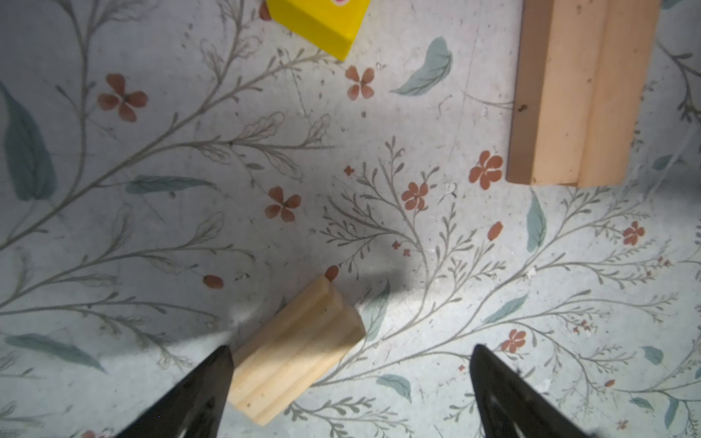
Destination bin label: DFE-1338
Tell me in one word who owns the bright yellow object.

Unknown

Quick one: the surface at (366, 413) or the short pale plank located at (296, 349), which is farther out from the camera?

The surface at (366, 413)

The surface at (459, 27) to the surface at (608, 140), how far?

7.9 centimetres

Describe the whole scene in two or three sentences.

A surface with a floral pattern of thin branches, grey-green leaves and reddish flowers holds a few objects. Pale wooden pieces lie near the bottom and at the upper right, and part of a bright yellow object shows at the top. Two dark, blurry gripper fingers reach in from the bottom edge.

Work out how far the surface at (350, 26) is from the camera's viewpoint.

7.5 centimetres

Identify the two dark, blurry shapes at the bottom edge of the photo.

They are the fingers of the gripper.

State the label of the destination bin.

DFE-1338

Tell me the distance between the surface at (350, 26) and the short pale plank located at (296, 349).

11.0 centimetres

